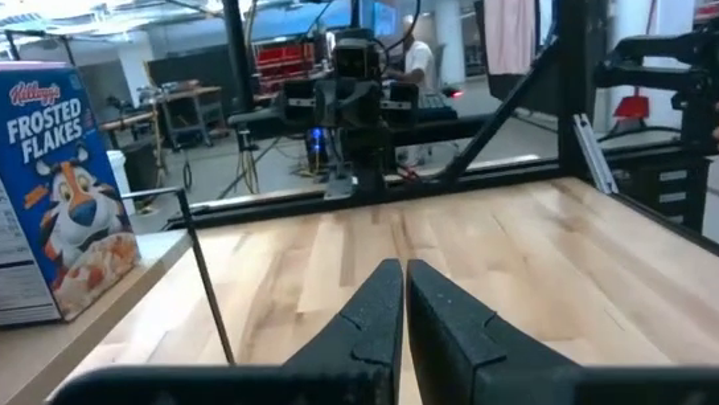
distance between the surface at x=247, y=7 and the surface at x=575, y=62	91.8 cm
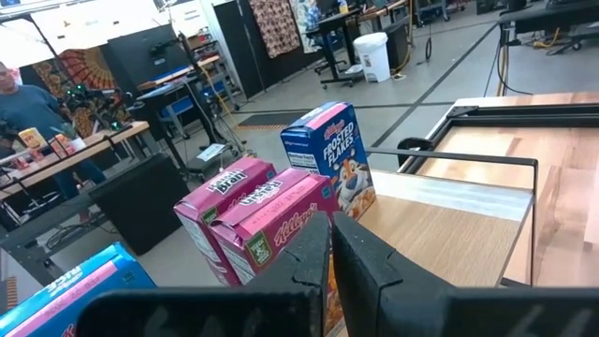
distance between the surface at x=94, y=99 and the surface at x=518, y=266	343.6 cm
